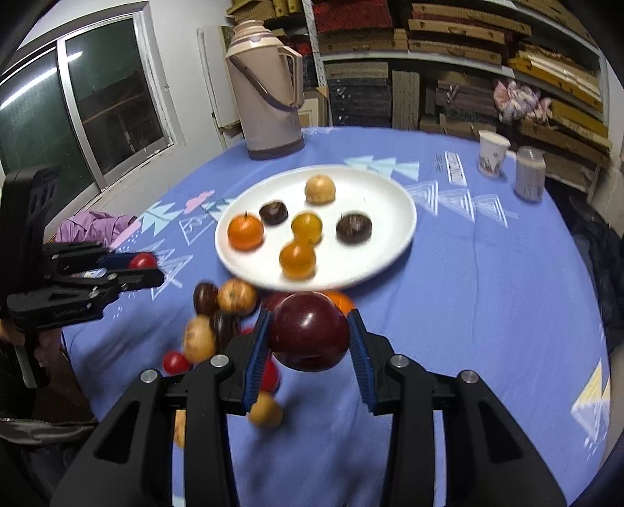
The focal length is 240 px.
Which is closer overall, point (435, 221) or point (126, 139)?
point (435, 221)

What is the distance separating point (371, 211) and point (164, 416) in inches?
12.57

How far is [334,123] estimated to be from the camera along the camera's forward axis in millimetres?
1401

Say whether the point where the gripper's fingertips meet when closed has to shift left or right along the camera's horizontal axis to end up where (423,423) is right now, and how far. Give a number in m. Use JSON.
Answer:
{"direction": "right", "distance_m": 0.030}

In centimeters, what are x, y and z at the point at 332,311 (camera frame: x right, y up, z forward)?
(1.1, -2.4, 10.6)

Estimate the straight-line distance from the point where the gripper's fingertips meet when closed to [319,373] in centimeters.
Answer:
8.2

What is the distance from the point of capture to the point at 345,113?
51.88 inches

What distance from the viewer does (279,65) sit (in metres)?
0.429

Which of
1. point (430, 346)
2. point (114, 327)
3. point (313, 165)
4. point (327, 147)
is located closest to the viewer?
point (430, 346)

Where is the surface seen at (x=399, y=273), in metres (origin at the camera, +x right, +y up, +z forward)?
(0.098, -0.018, 0.246)

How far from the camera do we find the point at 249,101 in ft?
1.549

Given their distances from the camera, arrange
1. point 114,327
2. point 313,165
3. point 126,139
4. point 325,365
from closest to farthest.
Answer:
point 325,365 → point 114,327 → point 313,165 → point 126,139

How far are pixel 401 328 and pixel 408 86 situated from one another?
1414 mm

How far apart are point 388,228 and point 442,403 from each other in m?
0.247

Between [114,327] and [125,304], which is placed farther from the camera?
[125,304]

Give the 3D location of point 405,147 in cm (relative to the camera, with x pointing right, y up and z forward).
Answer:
(23.9, 26.7, 50.9)

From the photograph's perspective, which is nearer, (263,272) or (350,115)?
(263,272)

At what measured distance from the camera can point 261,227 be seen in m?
0.293

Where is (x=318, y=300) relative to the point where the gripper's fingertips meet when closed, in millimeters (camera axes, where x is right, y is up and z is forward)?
(4, 17, -20)

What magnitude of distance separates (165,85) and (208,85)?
0.324m

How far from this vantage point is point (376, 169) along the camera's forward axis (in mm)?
436

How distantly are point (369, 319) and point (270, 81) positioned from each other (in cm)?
53.6

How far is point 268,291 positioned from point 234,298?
40 mm

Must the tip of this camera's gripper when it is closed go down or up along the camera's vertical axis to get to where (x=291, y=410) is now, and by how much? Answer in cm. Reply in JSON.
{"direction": "down", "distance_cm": 8.6}

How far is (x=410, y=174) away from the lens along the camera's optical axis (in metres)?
0.404

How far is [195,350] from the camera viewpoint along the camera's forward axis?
17.8 centimetres

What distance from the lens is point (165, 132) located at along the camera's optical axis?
1.201 meters
